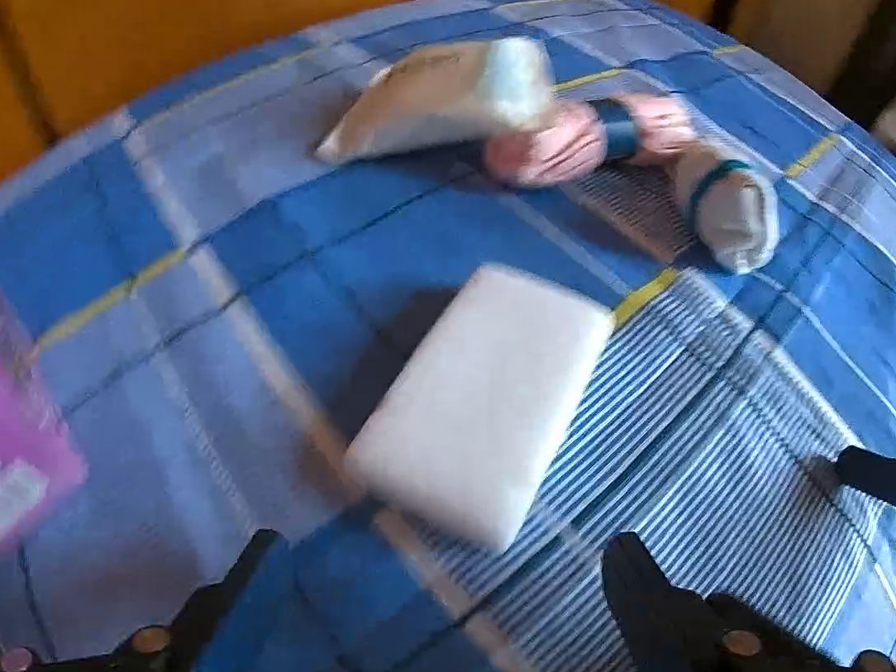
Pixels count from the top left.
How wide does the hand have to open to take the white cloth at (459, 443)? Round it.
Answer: 0.06m wide.
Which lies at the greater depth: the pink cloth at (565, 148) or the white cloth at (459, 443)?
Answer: The pink cloth is the farther one.
